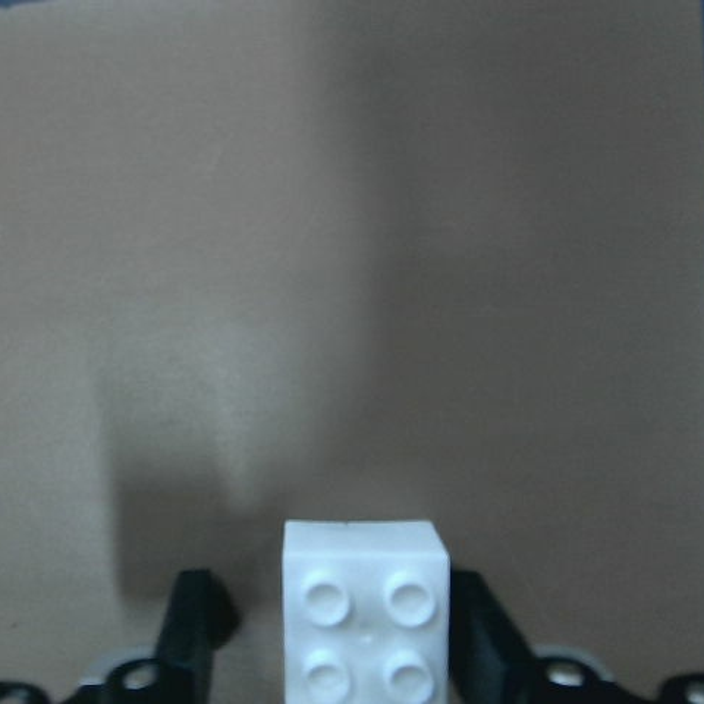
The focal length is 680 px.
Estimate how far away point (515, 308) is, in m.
0.147
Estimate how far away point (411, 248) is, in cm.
14.7
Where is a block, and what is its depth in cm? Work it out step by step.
Location: (367, 585)
Edges: (283, 612), (448, 612)
Apparent span = 448 − 283 = 165 px
Actual span ≈ 3.3 cm
Depth = focal length × actual span ÷ apparent span = 680 × 3.3 ÷ 165 = 13.6 cm
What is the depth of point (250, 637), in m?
0.157
